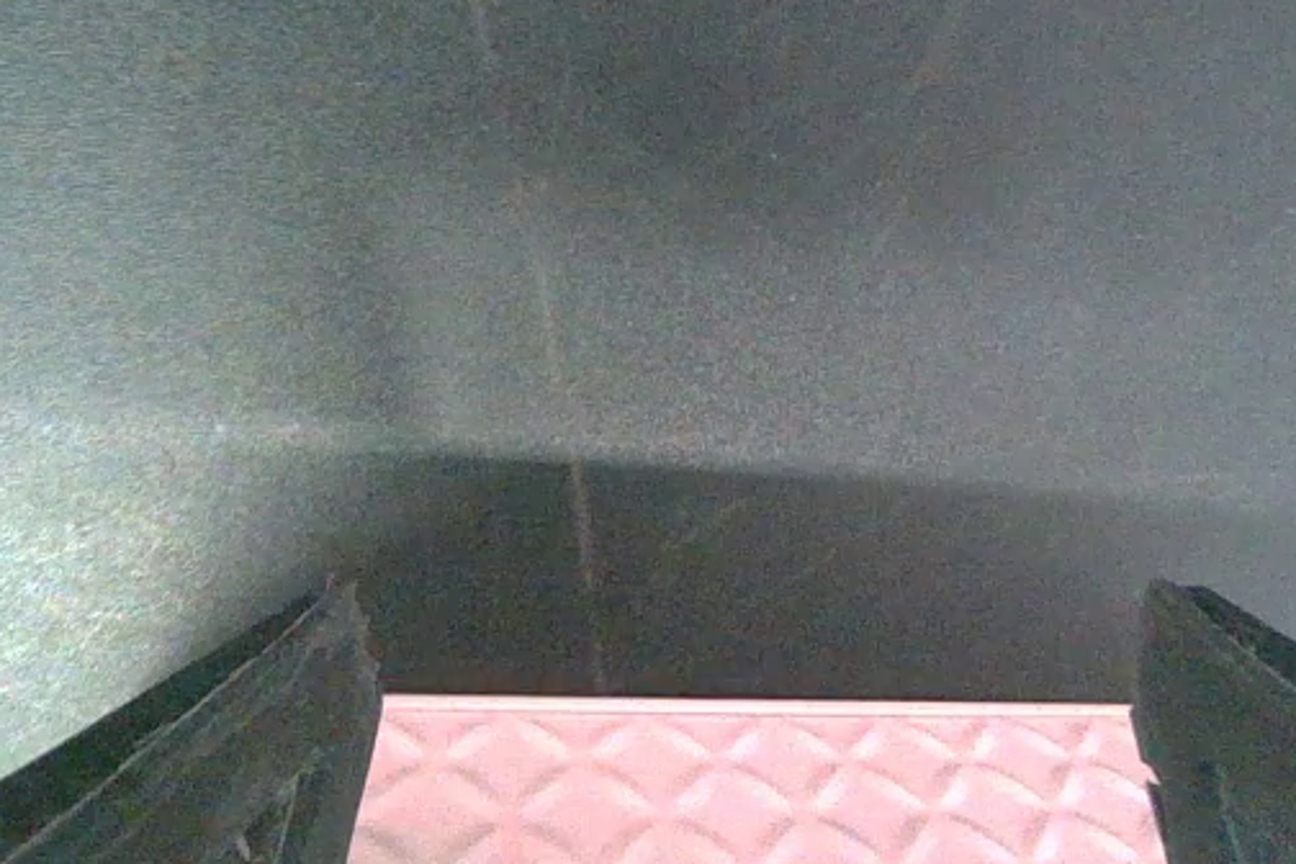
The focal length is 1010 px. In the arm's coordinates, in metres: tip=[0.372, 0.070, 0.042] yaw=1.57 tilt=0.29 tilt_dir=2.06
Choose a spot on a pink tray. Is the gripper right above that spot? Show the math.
Pink tray: at (600, 803)
Going straight down, the gripper lands at: (687, 483)
Offset right in the picture ≈ -0.014 m
Offset up in the picture ≈ -0.039 m
Picture right, in the arm's axes = (cos(yaw), sin(yaw)) = (cos(1.57), sin(1.57)) = (0.001, 1.000)
Picture up, in the arm's axes = (-sin(yaw), cos(yaw)) = (-1.000, 0.001)
Move = offset right × picture right + offset up × picture up = -0.014 × (0.001, 1.000) + (-0.039) × (-1.000, 0.001) = (0.039, -0.014) m
Goal = tip + move = (0.372, 0.070) + (0.039, -0.014) = (0.411, 0.056) m
Length of the move = √(0.039² + (-0.014)²) = 0.041 m
Lined up (within 0.02 m)? 0.041 ≥ 0.02, so no
